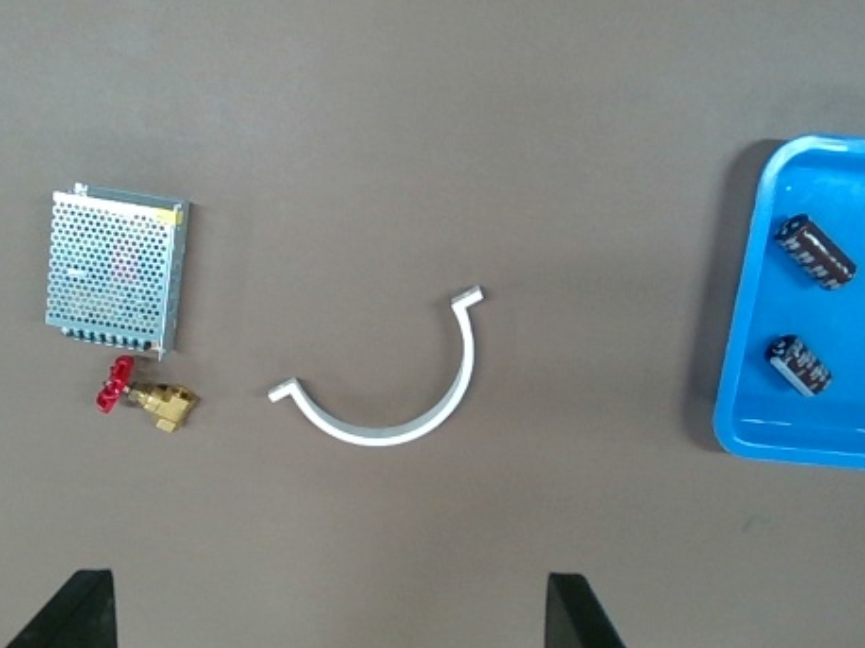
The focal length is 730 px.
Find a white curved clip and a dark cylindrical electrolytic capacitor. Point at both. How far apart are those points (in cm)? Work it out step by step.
White curved clip: at (376, 437), depth: about 63.1 cm
Dark cylindrical electrolytic capacitor: at (799, 235), depth: about 56.3 cm
Offset across the image: about 36.7 cm
Depth offset = 63.1 - 56.3 = 6.8 cm
Distance = sqrt(offset across the image^2 + depth offset^2) = sqrt(36.7^2 + 6.8^2) = 37.3 cm
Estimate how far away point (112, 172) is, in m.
0.607
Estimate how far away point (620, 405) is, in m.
0.636
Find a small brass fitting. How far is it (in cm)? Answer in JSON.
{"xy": [167, 403], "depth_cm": 62.6}
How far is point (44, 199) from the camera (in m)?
0.614
